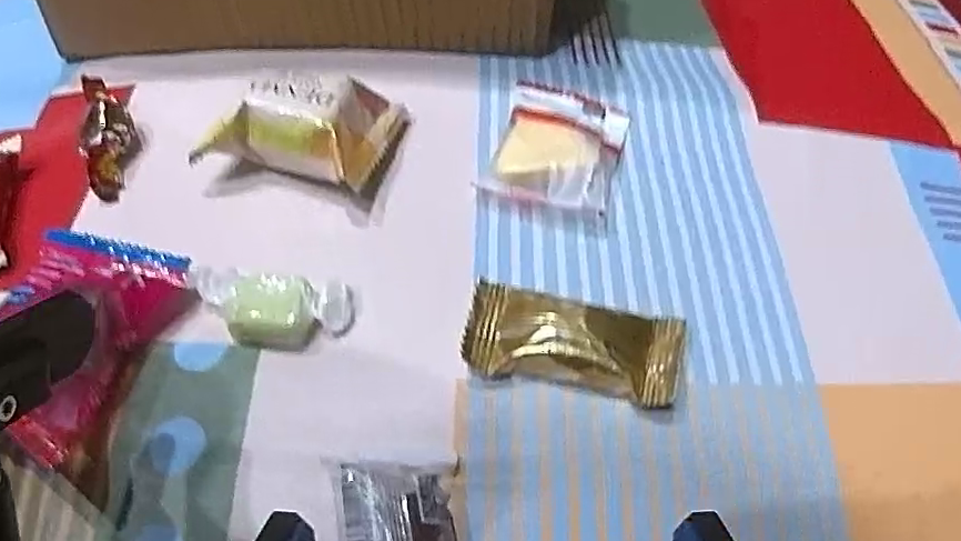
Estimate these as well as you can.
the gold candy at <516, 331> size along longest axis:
2 inches
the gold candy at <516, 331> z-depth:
7 inches
